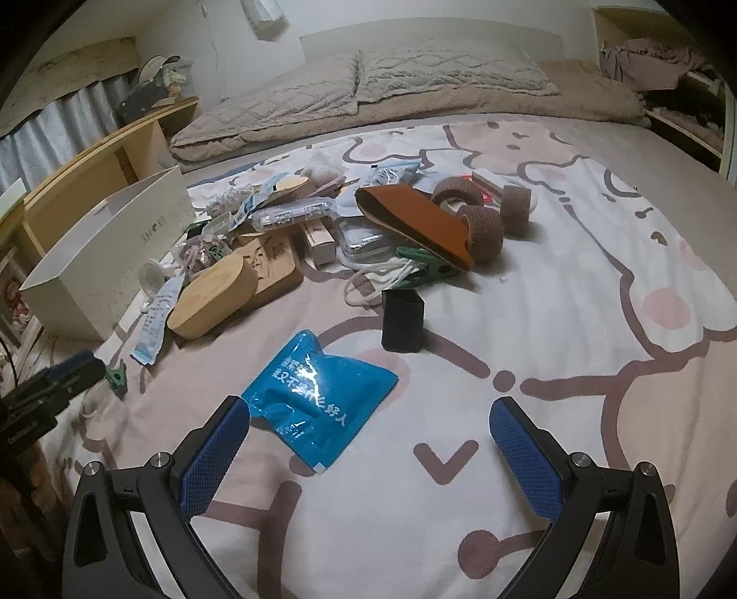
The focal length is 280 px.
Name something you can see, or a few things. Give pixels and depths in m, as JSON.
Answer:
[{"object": "black square cup", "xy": [402, 321], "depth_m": 0.157}, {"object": "brown sleeve", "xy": [414, 221], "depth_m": 0.196}, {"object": "bright blue packet", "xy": [318, 401], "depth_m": 0.136}]

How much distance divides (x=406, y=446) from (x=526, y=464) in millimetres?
59

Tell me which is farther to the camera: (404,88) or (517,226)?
(404,88)

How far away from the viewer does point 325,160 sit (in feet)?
1.152

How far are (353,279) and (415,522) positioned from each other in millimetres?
158

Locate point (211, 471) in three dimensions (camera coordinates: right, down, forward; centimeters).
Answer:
(-5.1, 4.9, 7.1)

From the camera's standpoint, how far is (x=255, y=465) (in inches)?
4.86

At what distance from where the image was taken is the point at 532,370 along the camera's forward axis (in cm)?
13.4

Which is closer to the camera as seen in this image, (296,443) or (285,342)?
(296,443)

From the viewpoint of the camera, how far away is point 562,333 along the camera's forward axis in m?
0.143

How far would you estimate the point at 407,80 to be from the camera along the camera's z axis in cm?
63.5

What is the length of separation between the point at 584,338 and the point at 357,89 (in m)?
0.924

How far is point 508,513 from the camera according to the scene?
87 mm

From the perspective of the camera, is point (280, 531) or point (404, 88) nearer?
point (280, 531)

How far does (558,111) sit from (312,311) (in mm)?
989

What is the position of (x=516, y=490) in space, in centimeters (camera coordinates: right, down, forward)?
(6.2, 7.4, 9.3)

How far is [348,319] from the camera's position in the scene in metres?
0.184

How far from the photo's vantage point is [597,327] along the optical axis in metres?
0.137
